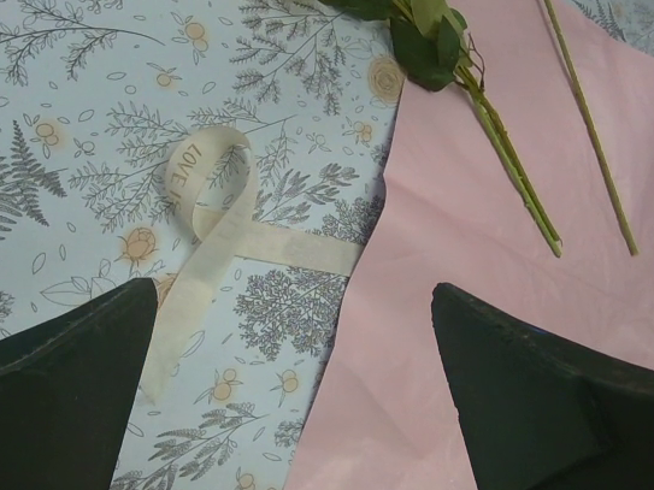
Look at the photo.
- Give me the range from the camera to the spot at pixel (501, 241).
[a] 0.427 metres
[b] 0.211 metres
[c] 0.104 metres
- a
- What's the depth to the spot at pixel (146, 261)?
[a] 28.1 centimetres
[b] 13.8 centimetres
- a
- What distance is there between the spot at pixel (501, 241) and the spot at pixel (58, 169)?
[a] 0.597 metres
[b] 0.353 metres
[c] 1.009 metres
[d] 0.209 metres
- b
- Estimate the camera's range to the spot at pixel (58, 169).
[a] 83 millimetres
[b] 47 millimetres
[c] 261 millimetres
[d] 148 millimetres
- c
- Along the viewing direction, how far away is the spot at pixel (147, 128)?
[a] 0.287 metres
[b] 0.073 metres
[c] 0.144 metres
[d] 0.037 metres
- a
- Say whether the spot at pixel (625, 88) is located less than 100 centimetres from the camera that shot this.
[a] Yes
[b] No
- a
